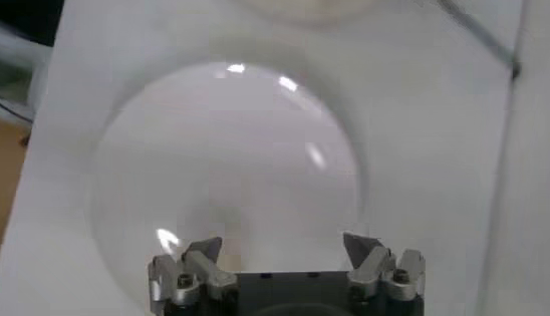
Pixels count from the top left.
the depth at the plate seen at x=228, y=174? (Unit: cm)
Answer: 41
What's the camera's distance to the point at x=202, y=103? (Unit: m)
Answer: 0.40
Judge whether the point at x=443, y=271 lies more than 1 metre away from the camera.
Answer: no
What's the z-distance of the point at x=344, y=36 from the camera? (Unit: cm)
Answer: 45
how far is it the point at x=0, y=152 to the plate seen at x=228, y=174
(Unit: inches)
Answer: 44
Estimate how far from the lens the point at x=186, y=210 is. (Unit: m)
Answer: 0.40
